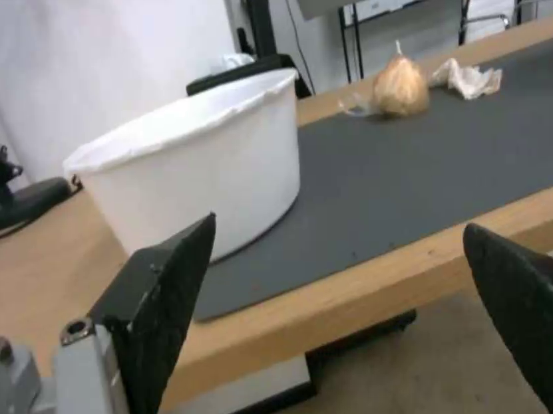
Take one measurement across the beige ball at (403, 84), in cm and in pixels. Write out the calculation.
Real span ~ 7.6 cm
Endpoints: (373, 84), (426, 84)
Span in the image = 426 - 373 = 53 px
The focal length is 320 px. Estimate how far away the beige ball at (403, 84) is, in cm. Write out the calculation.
Depth = focal length * real span / span in the image = 320 * 7.6 / 53 = 45.9 cm
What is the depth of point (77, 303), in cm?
30.4
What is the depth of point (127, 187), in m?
0.24
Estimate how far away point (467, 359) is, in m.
1.09
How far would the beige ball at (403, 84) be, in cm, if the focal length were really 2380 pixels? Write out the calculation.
Depth = focal length * real span / span in the image = 2380 * 7.6 / 53 = 341.3 cm
